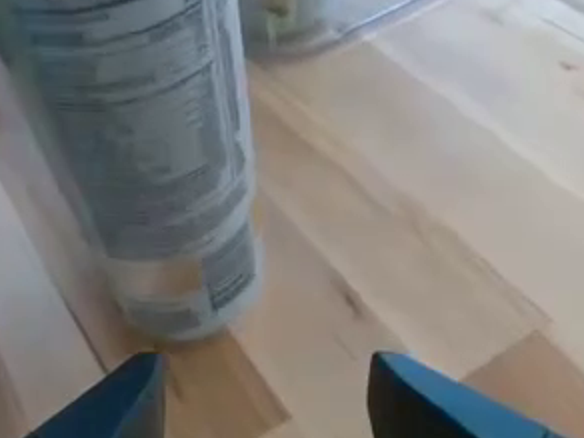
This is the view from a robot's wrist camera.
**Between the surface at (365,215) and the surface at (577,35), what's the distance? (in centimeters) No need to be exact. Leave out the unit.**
14

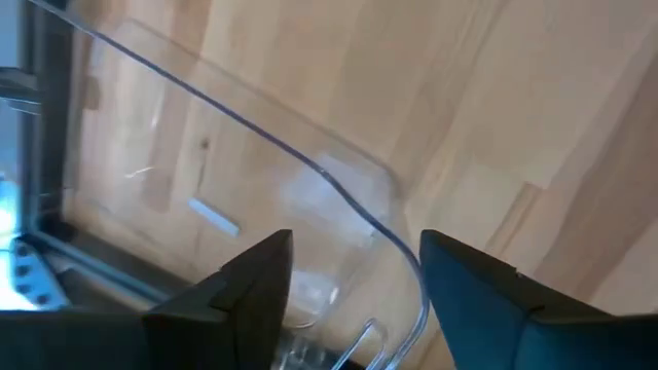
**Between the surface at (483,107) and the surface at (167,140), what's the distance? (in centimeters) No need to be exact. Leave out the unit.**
20

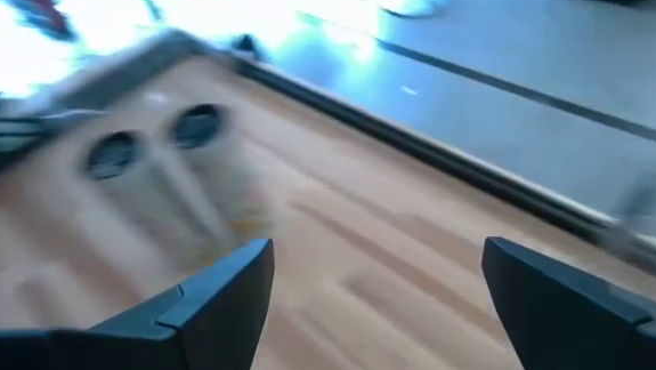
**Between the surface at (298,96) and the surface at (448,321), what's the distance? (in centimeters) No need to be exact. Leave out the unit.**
38

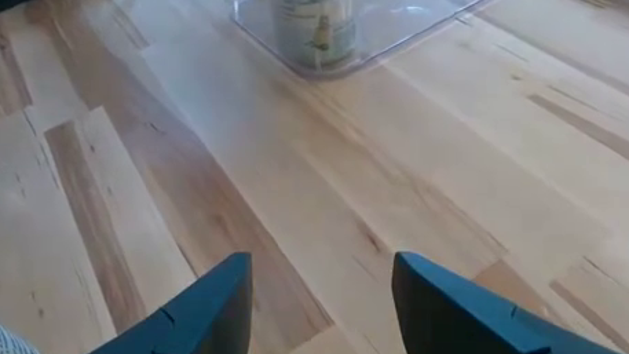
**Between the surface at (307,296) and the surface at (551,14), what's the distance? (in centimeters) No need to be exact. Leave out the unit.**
28

